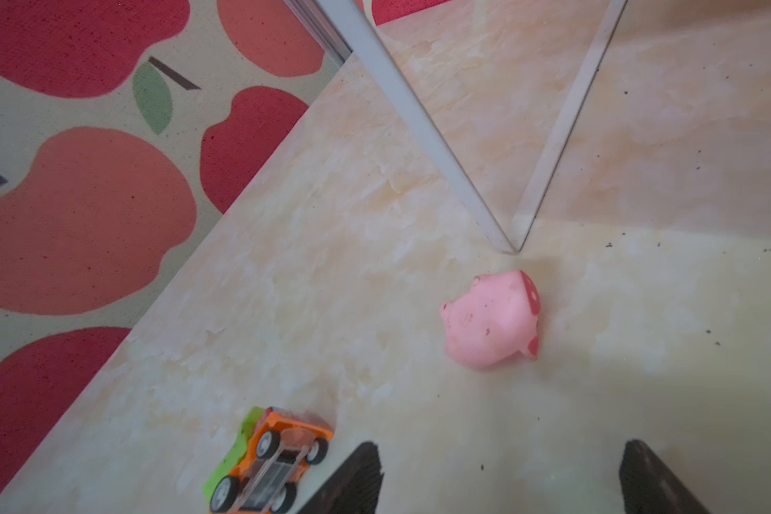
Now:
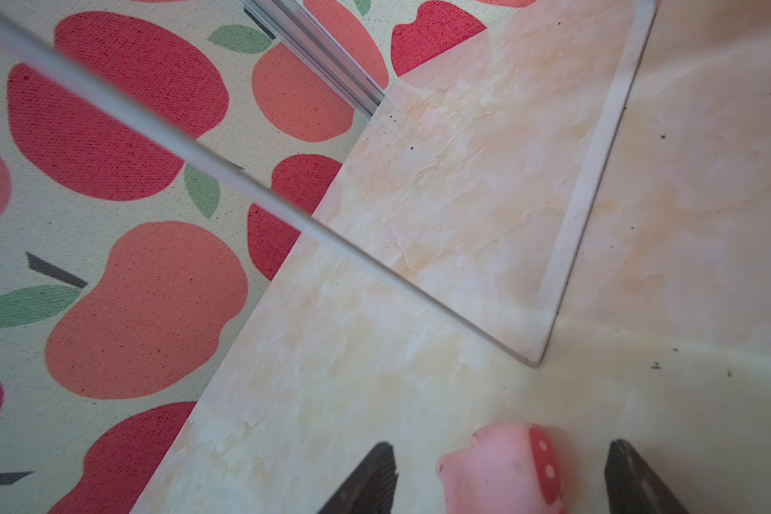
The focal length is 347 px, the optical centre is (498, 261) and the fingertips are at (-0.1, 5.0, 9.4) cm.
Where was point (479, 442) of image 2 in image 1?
[480, 281]
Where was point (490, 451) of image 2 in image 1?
[489, 285]
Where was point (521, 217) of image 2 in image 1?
[505, 149]
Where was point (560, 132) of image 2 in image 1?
[543, 84]
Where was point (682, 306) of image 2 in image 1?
[631, 206]
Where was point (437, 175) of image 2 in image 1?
[422, 114]
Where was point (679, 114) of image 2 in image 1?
[638, 77]
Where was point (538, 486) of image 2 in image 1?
[528, 300]
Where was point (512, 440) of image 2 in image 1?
[508, 274]
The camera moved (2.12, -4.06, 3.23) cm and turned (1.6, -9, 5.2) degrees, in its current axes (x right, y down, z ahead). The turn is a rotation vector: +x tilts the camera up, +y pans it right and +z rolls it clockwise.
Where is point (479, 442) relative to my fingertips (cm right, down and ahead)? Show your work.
In image 1: (480, 281)
Lens distortion: small
With the camera's turn undone = (480, 281) rotated by (-1.6, 9, -5.2) degrees = (537, 290)
Parallax in y = 290 - 442 = -152 px
Pixels from centre = 290 - 261 = 29 px
Depth = (focal length × move down - pixels from centre × move ahead) / parallax = (347 × (-4.06) - 29 × 3.23) / (-152) = (-1408.82 - 93.67) / (-152) = -1502.49 / (-152) = 9.9 cm
Right of the camera ≈ -0.6 cm
Down from the camera ≈ 4.8 cm
Offset = (right, down, depth) - fingertips = (-0.6, 4.8, 9.9) - (-0.1, 5.0, 9.4) = (-0.5, -0.2, 0.5) cm
Between the fingers? yes
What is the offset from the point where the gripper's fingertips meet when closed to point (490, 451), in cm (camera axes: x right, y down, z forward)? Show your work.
In image 1: (489, 285)
Lens distortion: small
With the camera's turn undone = (489, 285) rotated by (-1.6, 9, -5.2) degrees = (546, 293)
Parallax in y = 293 - 451 = -158 px
Pixels from centre = 293 - 261 = 32 px
Depth = (focal length × move down - pixels from centre × move ahead) / parallax = (347 × (-4.06) - 32 × 3.23) / (-158) = (-1408.82 - 103.36) / (-158) = -1512.18 / (-158) = 9.6 cm
Right of the camera ≈ -0.2 cm
Down from the camera ≈ 4.9 cm
Offset = (right, down, depth) - fingertips = (-0.2, 4.9, 9.6) - (-0.1, 5.0, 9.4) = (-0.1, -0.1, 0.2) cm
Between the fingers? yes
